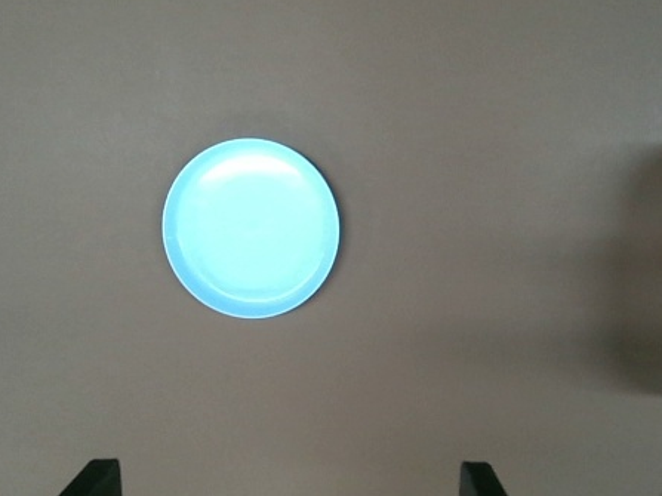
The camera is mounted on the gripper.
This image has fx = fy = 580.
how wide is the light blue plate at [251, 210], more than 10 inches?
Answer:
no
Camera-to-light blue plate at [251, 210] range? Answer in a sentence.
Answer:
The camera is separated from the light blue plate at [251, 210] by 23.6 inches.
